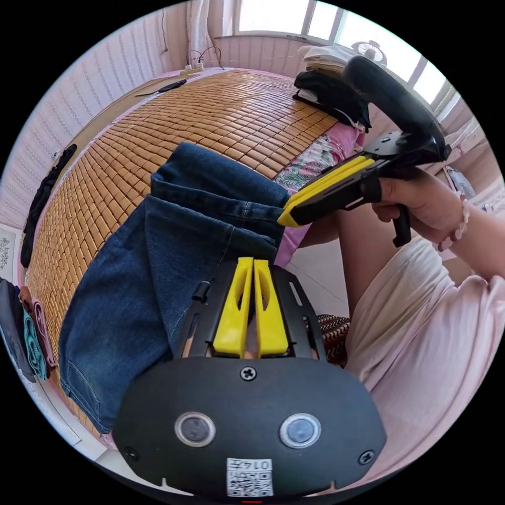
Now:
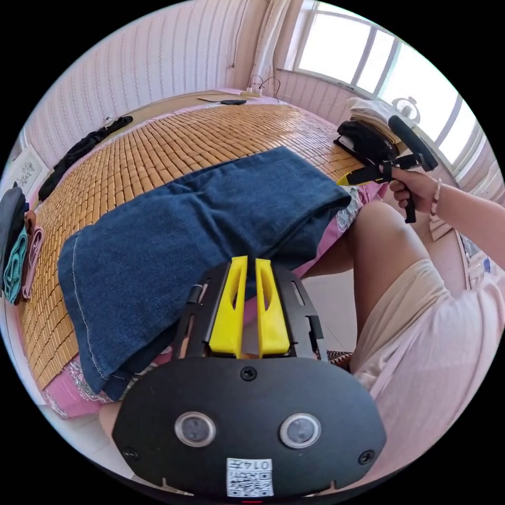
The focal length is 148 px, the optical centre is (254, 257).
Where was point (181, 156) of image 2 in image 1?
[125, 176]
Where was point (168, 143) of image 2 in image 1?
[110, 164]
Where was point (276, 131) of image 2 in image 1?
[222, 104]
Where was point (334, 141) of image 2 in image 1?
[294, 97]
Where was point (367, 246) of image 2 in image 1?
[350, 221]
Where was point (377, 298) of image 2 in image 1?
[365, 283]
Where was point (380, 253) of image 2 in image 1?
[365, 230]
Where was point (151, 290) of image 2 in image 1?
[143, 338]
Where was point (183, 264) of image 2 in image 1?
[158, 308]
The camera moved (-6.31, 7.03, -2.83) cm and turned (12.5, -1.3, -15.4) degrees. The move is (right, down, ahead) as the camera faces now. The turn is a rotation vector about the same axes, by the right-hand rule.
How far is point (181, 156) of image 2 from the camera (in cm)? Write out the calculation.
Same point in image 1: (125, 176)
Lens distortion: too large to triangulate
Estimated depth ≈ 36.6 cm
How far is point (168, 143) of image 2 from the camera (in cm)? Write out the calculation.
Same point in image 1: (110, 164)
Lens distortion: too large to triangulate
Estimated depth ≈ 39.9 cm
